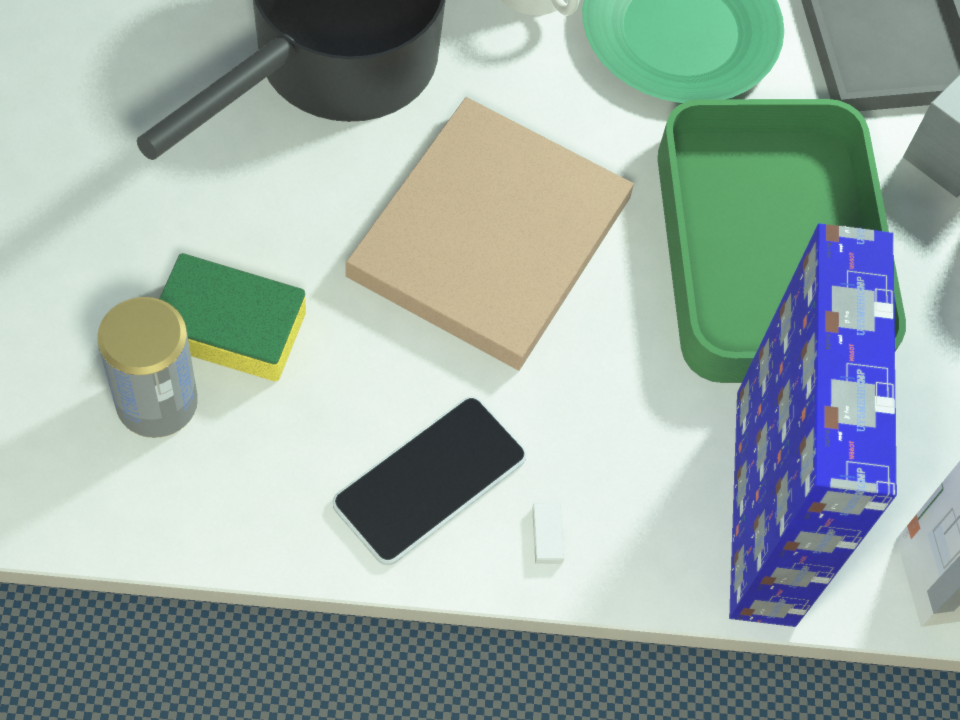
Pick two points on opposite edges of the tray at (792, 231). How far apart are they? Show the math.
True span: about 18.8 cm
Edges: (668, 247), (886, 220)
Span in the image = sqrt((886 - 668)^2 + (247 - 220)^2) = 220 px
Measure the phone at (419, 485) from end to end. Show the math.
True span: about 15.1 cm
Edges: (356, 535), (501, 423)
Span in the image = sqrt((501 - 356)^2 + (535 - 423)^2) = 183 px
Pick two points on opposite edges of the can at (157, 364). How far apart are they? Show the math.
True span: about 6.4 cm
Edges: (107, 377), (190, 356)
Span in the image = sqrt((190 - 107)^2 + (377 - 356)^2) = 86 px
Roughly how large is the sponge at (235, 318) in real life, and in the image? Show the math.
True span: about 11.5 cm
Edges: (160, 296), (295, 337)
Span in the image = sqrt((295 - 160)^2 + (337 - 296)^2) = 141 px
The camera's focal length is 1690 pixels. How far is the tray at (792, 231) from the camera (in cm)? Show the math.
Distance from the camera = focal length * true span / span in the image = 1690 * 18.8 / 220 = 144.4 cm
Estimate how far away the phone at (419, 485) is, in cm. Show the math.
Distance from the camera = focal length * true span / span in the image = 1690 * 15.1 / 183 = 139.4 cm
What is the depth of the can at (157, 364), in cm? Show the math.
Distance from the camera = focal length * true span / span in the image = 1690 * 6.4 / 86 = 125.8 cm
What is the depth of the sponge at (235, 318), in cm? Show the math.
Distance from the camera = focal length * true span / span in the image = 1690 * 11.5 / 141 = 137.8 cm
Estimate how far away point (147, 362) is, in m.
1.256
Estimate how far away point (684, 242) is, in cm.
142.8
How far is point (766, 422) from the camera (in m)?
1.273
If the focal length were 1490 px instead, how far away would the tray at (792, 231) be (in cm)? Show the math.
Distance from the camera = focal length * true span / span in the image = 1490 * 18.8 / 220 = 127.3 cm
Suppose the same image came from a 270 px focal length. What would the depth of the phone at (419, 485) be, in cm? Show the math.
Distance from the camera = focal length * true span / span in the image = 270 * 15.1 / 183 = 22.3 cm
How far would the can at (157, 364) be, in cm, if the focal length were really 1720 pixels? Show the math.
Distance from the camera = focal length * true span / span in the image = 1720 * 6.4 / 86 = 128.0 cm
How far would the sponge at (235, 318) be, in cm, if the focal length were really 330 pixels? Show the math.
Distance from the camera = focal length * true span / span in the image = 330 * 11.5 / 141 = 26.9 cm
